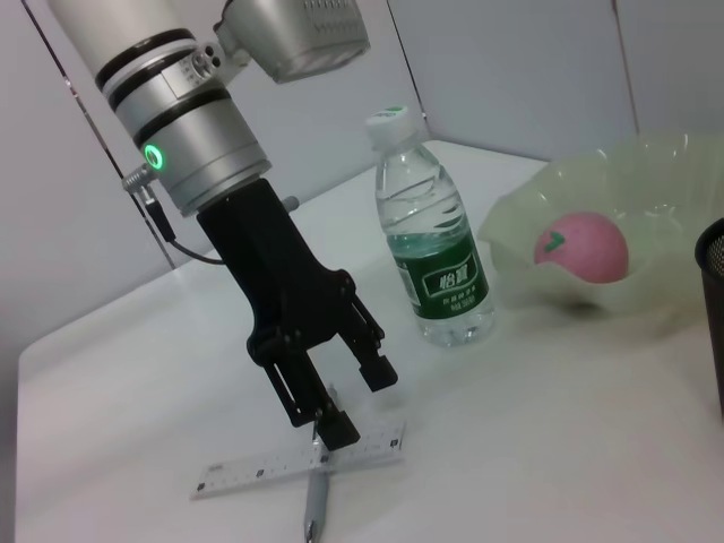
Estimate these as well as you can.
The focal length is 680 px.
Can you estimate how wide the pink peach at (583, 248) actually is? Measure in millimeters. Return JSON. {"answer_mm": 59}
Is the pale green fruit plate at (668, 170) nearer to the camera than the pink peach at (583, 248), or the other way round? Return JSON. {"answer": "pink peach"}
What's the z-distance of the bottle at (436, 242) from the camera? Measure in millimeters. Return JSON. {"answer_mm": 472}
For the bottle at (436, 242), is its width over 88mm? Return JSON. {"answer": false}
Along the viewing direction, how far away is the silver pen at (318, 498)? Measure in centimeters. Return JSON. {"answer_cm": 41.8}
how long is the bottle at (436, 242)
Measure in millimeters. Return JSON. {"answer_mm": 180}
